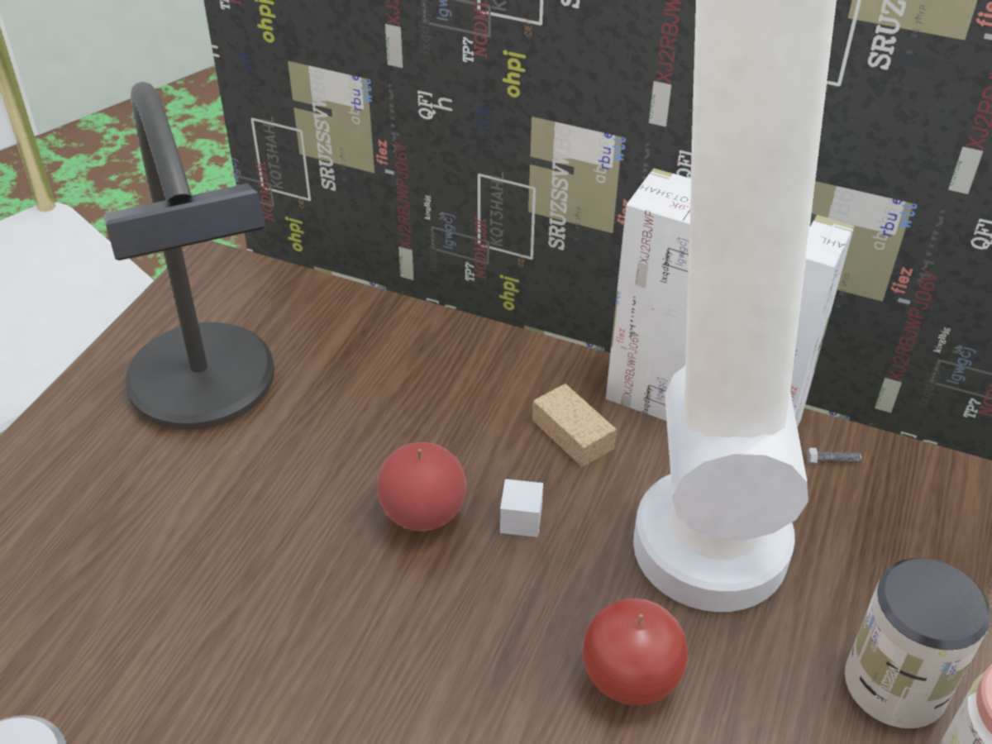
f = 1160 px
Input: Can you tell how far the can near (x=916, y=641) is from the camera, in cm? Tell me briefly.
Output: 75.8 centimeters, roughly.
Input: whats closer to the camera point (x=15, y=210) or the box near (x=574, y=425)
Answer in a sentence.
Output: The box near (x=574, y=425) is closest.
Input: What's the distance to point (x=649, y=345) from the camera position, in cm? Answer in a sentence.
Output: The camera is 99.8 centimeters from point (x=649, y=345).
Input: checking depth order, the bolt near (x=831, y=456) or point (x=893, y=598) nearer the camera? Answer in a sentence.
Output: It's point (x=893, y=598).
Input: I want the one farther from the camera, point (x=665, y=491) or point (x=713, y=119). Answer in a sentence.
Output: That's point (x=665, y=491).
Input: How far is point (x=937, y=193) located from the bolt near (x=831, y=456), in cm? Tell me briefly.
Output: Estimated: 24.0 centimeters.
Input: What's the distance from my viewpoint to point (x=664, y=561), in cm? Answer in a sentence.
Output: It's roughly 89.1 centimeters from the lens.
Input: I want to know how far the cube near (x=521, y=507) is from the camera. Give it in cm. Tell me briefly.
Output: Approximately 93.2 centimeters.
